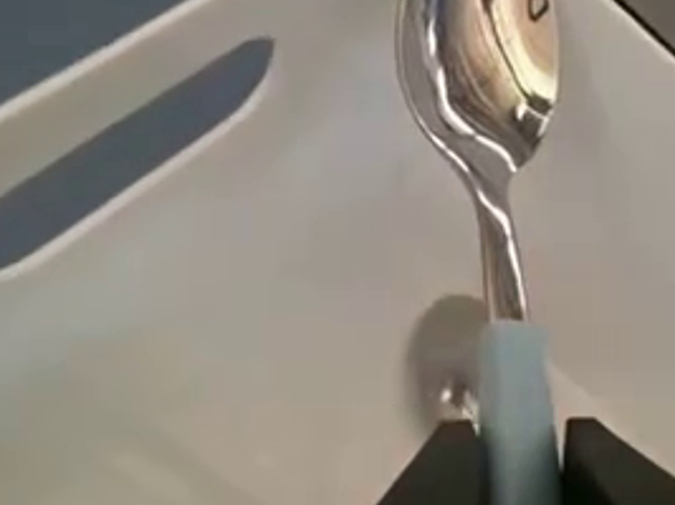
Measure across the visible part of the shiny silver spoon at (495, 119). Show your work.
Actual size ≈ 2.0 cm
Edges: (415, 119), (547, 119)
Size in pixels = 547 − 415 = 132 px
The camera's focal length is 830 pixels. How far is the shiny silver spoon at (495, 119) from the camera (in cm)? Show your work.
Distance = focal length × actual size / size in pixels = 830 × 2.0 / 132 = 12.6 cm
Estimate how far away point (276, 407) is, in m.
0.17
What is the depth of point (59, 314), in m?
0.16
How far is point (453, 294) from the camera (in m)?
0.20
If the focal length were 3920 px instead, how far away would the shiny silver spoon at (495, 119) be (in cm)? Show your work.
Distance = focal length × actual size / size in pixels = 3920 × 2.0 / 132 = 59.4 cm
